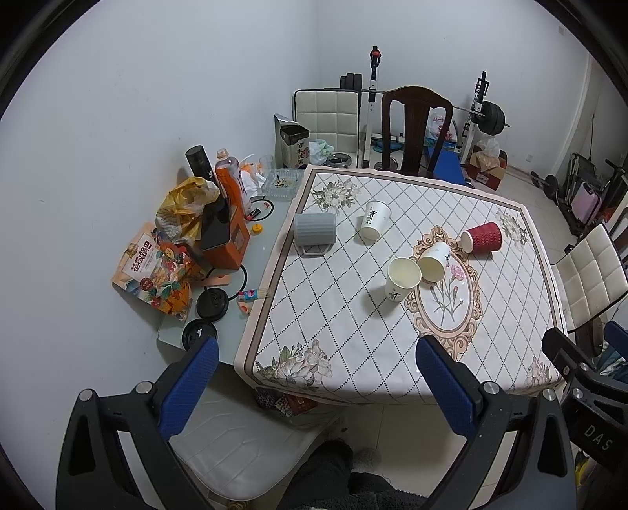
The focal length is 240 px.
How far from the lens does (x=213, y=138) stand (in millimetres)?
649

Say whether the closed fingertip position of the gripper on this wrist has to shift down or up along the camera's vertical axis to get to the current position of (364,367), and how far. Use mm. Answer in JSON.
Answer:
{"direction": "down", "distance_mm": 168}

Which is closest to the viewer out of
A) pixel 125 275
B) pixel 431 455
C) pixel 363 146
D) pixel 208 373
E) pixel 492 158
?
pixel 208 373

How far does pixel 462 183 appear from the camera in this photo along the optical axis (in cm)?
152.1

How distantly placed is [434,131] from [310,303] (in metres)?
2.064

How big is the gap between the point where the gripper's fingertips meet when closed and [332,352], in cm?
37.2

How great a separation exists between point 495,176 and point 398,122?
1.121m

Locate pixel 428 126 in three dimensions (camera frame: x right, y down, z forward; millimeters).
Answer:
(1013, -1262, 1736)

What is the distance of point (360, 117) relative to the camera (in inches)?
79.32

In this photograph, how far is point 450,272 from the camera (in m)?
0.556

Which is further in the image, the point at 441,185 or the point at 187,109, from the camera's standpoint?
the point at 441,185

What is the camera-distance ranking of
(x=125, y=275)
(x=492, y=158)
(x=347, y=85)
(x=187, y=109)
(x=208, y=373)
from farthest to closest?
(x=492, y=158)
(x=347, y=85)
(x=187, y=109)
(x=125, y=275)
(x=208, y=373)

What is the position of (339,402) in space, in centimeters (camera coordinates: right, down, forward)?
(5.6, 32.0, 50.1)

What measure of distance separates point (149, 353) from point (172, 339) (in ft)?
0.334

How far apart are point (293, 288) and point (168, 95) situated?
0.597 meters

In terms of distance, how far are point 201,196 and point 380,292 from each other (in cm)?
50.2

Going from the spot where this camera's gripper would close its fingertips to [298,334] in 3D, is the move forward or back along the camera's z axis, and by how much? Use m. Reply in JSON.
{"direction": "forward", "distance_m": 0.368}

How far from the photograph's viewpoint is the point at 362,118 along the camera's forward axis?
2026 mm

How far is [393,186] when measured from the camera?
751mm

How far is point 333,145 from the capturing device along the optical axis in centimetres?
140.7

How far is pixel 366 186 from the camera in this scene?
752mm

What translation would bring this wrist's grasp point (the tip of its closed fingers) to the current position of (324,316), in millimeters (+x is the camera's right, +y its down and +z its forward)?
(20, 75, 388)

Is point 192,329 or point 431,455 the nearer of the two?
point 192,329

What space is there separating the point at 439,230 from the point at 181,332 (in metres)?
0.753

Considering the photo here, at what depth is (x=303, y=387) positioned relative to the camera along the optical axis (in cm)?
45.2

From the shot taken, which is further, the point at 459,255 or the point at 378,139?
the point at 378,139

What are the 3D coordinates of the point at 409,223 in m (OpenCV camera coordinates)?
(0.271, -0.122, 0.652)
